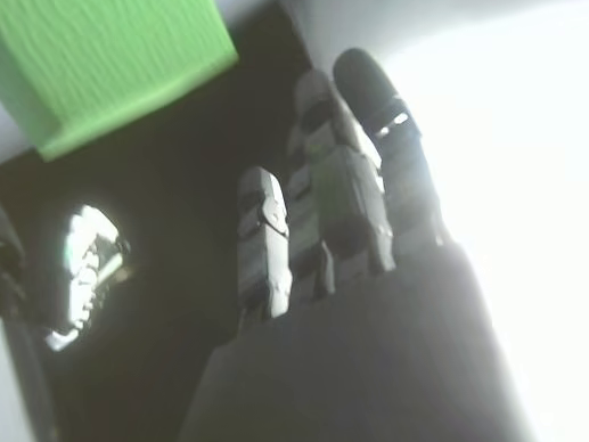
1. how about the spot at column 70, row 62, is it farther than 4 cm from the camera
Yes.
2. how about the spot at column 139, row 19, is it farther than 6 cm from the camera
Yes.
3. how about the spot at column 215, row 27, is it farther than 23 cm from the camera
No.
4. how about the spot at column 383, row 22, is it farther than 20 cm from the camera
Yes.
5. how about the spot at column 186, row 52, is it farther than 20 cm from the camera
No.
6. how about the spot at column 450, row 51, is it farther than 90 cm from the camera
No.
